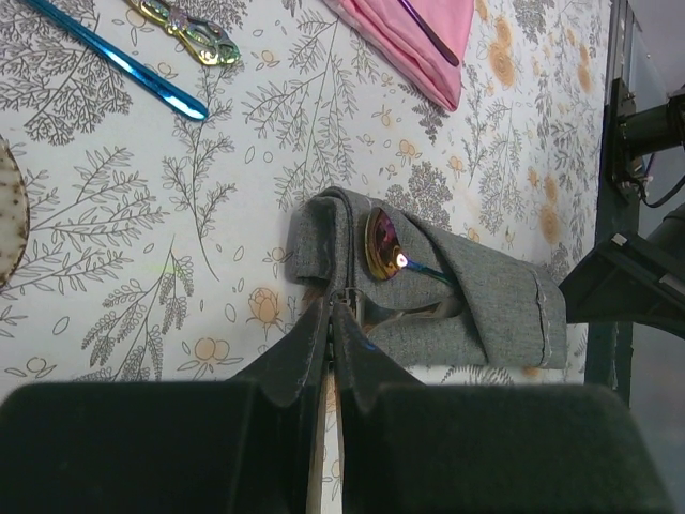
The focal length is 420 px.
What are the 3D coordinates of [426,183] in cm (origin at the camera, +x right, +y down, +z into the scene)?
(7.1, -5.9, 32.1)

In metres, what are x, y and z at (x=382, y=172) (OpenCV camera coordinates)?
(0.034, -0.061, 0.294)

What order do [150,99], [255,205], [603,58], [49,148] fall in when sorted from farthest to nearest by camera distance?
1. [603,58]
2. [255,205]
3. [150,99]
4. [49,148]

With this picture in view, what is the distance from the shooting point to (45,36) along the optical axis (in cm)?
17.7

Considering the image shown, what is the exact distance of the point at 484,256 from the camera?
316 mm

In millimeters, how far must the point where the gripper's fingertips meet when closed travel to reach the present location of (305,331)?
37

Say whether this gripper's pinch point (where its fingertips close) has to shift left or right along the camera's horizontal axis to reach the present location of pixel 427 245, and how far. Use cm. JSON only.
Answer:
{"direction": "right", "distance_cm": 6.1}

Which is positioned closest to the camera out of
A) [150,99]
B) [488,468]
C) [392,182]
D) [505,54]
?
[488,468]

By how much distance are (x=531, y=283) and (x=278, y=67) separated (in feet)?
0.828

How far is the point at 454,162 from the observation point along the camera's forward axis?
34.8 centimetres

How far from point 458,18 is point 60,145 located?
0.339 meters

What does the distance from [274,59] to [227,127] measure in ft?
0.192

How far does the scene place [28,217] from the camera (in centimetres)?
15.7

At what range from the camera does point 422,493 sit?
0.037m

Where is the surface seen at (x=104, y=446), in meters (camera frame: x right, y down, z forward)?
(-0.017, 0.014, 0.031)

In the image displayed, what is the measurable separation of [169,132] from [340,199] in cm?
9.2

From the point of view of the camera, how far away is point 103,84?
0.188 metres

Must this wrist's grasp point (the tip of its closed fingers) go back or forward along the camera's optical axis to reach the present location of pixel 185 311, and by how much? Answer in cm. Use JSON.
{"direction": "forward", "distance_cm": 5.0}

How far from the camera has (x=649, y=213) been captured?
2.155 feet

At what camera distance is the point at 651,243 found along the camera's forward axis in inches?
12.85

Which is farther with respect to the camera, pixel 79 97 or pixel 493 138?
pixel 493 138

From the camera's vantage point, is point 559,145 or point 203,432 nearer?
point 203,432

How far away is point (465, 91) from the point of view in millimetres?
371

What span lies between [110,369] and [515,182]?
37.6cm

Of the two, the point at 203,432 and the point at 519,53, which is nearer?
the point at 203,432

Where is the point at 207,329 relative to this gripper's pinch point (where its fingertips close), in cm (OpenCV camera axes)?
(-6.1, 1.5, 5.5)

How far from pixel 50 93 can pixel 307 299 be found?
15.5 centimetres
